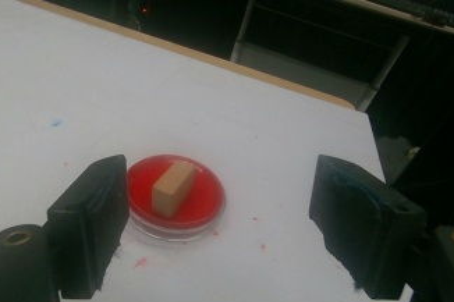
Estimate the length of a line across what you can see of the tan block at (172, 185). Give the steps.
Real span ≈ 4.0 cm
Edges: (157, 210), (188, 162)
Span in the image = √((188 − 157)² + (210 − 162)²) = 57 px
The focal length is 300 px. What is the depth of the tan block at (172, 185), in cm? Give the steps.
Depth = focal length × real span / span in the image = 300 × 4.0 / 57 = 21.1 cm
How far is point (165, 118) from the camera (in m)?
0.328
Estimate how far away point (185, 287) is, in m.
0.184
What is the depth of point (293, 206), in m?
0.262
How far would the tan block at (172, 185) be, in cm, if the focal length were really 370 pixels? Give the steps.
Depth = focal length × real span / span in the image = 370 × 4.0 / 57 = 26.0 cm
